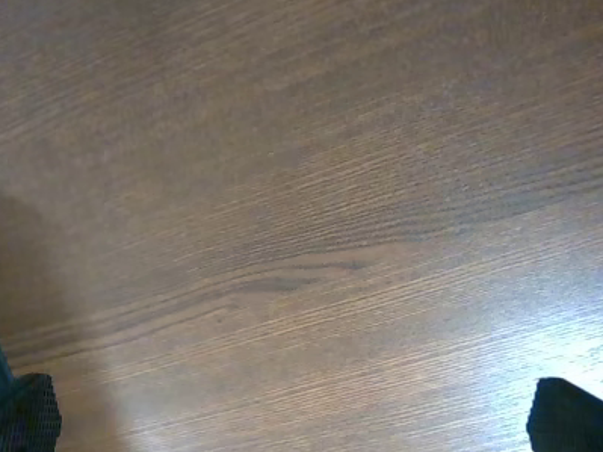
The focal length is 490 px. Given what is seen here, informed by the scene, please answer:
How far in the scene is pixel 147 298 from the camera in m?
0.368

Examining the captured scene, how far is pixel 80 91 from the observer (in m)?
0.357

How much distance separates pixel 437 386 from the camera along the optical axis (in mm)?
346

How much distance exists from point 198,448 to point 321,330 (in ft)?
0.448

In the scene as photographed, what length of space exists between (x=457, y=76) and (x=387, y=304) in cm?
16.0

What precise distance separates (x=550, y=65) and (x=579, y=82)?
2.1 cm

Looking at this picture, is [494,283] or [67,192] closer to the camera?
[494,283]

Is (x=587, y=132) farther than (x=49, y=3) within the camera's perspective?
No

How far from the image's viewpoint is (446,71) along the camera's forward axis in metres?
0.321

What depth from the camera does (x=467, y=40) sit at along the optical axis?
0.317 meters

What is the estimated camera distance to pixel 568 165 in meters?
0.317

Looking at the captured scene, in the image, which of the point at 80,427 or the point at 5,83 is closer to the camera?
the point at 5,83

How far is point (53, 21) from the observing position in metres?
0.355

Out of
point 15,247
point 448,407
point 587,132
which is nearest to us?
point 587,132

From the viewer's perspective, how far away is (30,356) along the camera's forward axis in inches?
15.27

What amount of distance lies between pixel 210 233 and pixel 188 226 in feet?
0.059

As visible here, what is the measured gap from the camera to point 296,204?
0.345 metres

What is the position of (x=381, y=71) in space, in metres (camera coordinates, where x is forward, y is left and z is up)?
(0.327, -0.053, 0.103)

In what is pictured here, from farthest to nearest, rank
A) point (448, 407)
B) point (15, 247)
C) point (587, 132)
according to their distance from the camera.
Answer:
point (15, 247)
point (448, 407)
point (587, 132)

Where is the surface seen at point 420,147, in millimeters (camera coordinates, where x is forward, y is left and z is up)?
(329, -80, 53)

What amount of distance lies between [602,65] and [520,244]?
122 millimetres

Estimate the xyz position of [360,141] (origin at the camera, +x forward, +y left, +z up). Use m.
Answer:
(0.334, -0.040, 0.057)

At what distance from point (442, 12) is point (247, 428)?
1.063 ft
